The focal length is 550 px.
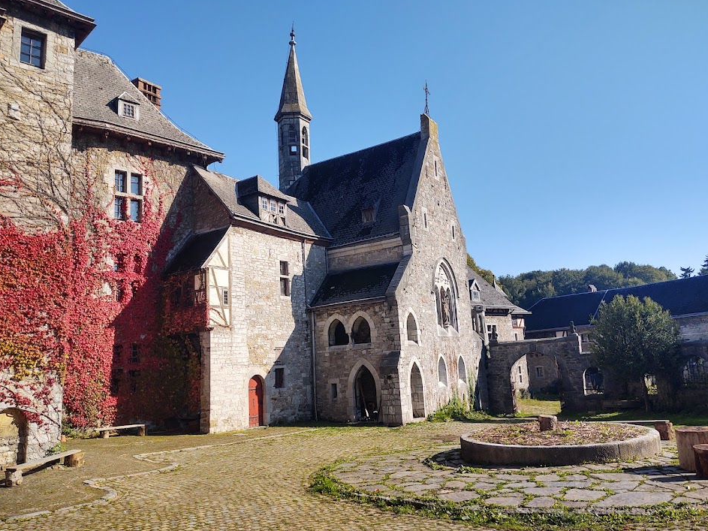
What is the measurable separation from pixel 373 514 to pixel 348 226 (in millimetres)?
20356

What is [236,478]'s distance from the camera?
1096 centimetres

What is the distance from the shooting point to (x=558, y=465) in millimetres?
10123

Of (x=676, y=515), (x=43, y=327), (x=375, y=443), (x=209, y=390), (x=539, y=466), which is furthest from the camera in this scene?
(x=209, y=390)

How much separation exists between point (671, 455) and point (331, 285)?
17.0 meters

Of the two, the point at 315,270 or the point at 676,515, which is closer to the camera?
the point at 676,515

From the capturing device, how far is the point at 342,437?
1791 cm

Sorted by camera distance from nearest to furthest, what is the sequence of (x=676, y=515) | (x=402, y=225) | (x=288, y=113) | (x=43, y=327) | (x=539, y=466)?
1. (x=676, y=515)
2. (x=539, y=466)
3. (x=43, y=327)
4. (x=402, y=225)
5. (x=288, y=113)

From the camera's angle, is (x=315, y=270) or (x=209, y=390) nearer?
(x=209, y=390)

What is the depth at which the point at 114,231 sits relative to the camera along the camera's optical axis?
67.3 ft

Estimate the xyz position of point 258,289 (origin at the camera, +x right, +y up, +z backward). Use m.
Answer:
(-3.87, -0.97, -22.53)

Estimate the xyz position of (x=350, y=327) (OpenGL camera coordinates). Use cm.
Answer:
(-13, -269, -2396)

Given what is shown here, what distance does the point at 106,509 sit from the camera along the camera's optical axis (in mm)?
8419

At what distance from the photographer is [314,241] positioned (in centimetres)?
2625

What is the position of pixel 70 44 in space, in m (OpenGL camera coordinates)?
(-8.75, 6.81, -17.10)

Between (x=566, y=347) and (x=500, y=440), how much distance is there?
19773 mm

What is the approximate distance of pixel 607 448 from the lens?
10151mm

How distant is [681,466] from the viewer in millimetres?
9384

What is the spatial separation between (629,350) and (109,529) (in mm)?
25326

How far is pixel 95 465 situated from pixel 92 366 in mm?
7042

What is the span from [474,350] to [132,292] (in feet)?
59.8

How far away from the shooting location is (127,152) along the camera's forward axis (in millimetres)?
21409

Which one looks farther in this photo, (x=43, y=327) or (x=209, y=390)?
(x=209, y=390)
